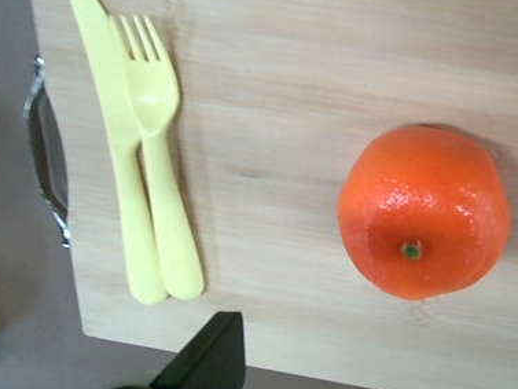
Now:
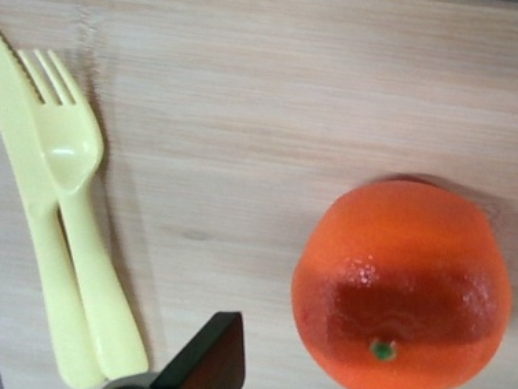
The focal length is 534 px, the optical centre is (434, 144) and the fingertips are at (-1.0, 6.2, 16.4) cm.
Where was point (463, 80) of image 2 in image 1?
[476, 47]
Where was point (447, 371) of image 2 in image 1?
[459, 271]
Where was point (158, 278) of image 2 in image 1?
[216, 210]
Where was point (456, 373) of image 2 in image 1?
[466, 273]
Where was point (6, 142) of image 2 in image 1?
[99, 92]
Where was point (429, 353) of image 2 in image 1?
[445, 257]
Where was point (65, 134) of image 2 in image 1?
[150, 85]
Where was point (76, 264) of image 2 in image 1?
[151, 195]
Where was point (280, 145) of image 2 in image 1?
[325, 98]
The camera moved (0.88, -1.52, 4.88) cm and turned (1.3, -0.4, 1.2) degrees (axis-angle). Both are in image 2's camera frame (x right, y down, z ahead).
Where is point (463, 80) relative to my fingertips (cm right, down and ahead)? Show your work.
Match in image 1: (476, 47)
Lens distortion: small
With the camera's turn undone = (476, 47) rotated by (-1.3, 0.4, -1.2) degrees = (478, 59)
Disparity in y = 59 - 80 = -21 px
Pixels from centre = 59 - 144 = -85 px
Depth = (focal length * move down - pixels from centre * move ahead) / disparity = (534 * (-1.52) - (-85) * 4.88) / (-21) = (-811.68 - (-414.8)) / (-21) = -396.88 / (-21) = 18.9 cm
Right of the camera = (x - centre x) * depth / focal length = (463 - 434) * 18.9 / 534 = 1.0 cm
Down from the camera = (y - centre y) * depth / focal length = (80 - 144) * 18.9 / 534 = -2.3 cm
Offset = (right, down, depth) - fingertips = (1.0, -2.3, 18.9) - (-1.0, 6.2, 16.4) = (2.0, -8.5, 2.5) cm
Would the fingertips close on that exact spot? no
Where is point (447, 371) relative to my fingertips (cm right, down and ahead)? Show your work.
Match in image 1: (459, 271)
Lens distortion: small
With the camera's turn undone = (459, 271) rotated by (-1.3, 0.4, -1.2) degrees = (466, 283)
Disparity in y = 283 - 371 = -88 px
Pixels from centre = 283 - 144 = 139 px
Depth = (focal length * move down - pixels from centre * move ahead) / disparity = (534 * (-1.52) - 139 * 4.88) / (-88) = (-811.68 - 678.32) / (-88) = -1490 / (-88) = 16.9 cm
Right of the camera = (x - centre x) * depth / focal length = (447 - 434) * 16.9 / 534 = 0.4 cm
Down from the camera = (y - centre y) * depth / focal length = (371 - 144) * 16.9 / 534 = 7.2 cm
Offset = (right, down, depth) - fingertips = (0.4, 7.2, 16.9) - (-1.0, 6.2, 16.4) = (1.4, 1.0, 0.5) cm
Would the fingertips close on that exact spot? maybe
